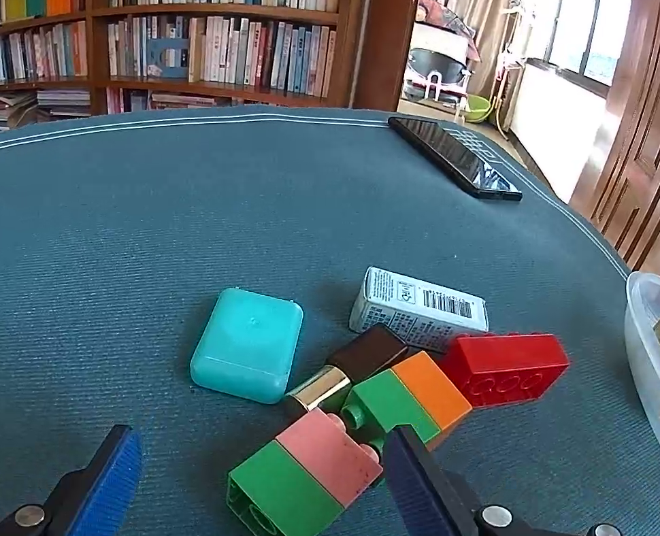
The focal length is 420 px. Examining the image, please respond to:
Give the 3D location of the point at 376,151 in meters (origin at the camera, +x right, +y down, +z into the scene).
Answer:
(0.047, -0.113, 0.396)

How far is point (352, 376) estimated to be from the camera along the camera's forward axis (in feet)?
0.526

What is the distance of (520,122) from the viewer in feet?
12.621

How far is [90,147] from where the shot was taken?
1.026ft

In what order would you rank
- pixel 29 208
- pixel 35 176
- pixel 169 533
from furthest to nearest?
pixel 35 176, pixel 29 208, pixel 169 533

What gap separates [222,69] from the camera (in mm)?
1112

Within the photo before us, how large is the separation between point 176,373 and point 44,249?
4.82 inches

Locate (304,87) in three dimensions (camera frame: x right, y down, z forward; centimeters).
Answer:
(-5.5, -51.4, 111.0)

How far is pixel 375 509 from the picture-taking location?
0.447ft

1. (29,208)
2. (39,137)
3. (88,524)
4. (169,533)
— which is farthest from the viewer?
(39,137)

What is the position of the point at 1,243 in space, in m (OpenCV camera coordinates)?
(-0.198, -0.022, 0.198)

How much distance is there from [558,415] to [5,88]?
191.0 cm

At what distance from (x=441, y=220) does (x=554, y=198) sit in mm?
224

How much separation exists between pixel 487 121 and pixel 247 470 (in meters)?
4.839

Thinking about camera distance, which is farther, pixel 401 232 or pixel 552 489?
pixel 401 232

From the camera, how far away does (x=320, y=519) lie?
0.103 metres

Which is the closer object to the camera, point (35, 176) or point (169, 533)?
point (169, 533)

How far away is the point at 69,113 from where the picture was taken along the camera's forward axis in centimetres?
122.4

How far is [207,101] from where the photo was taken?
1.163m

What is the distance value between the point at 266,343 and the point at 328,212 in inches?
5.43

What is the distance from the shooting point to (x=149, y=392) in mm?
151

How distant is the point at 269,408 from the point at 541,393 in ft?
0.460

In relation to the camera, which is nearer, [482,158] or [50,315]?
[50,315]
